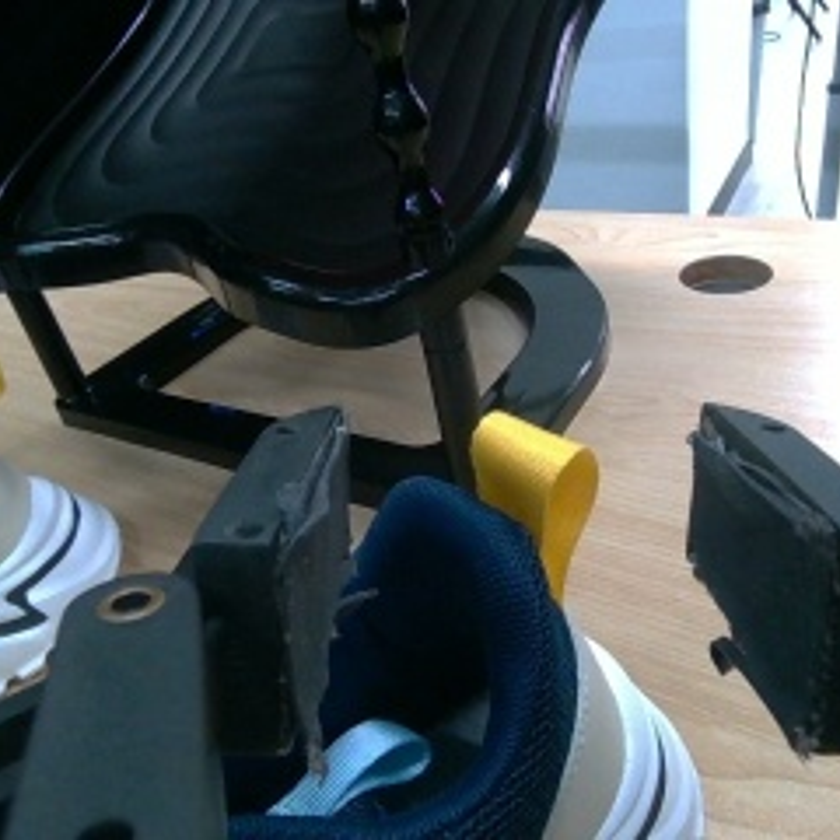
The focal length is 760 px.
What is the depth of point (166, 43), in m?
0.40
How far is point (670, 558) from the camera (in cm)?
26.2
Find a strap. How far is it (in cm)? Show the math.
Position in the image: (533, 467)
Edge pixels: (478, 489), (581, 523)
Span in pixels = sqrt((581 - 478)**2 + (523 - 489)**2) = 108 px
True span ~ 2.1 cm
Depth = focal length * true span / span in pixels = 760 * 2.1 / 108 = 14.8 cm
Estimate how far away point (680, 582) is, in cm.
25.3
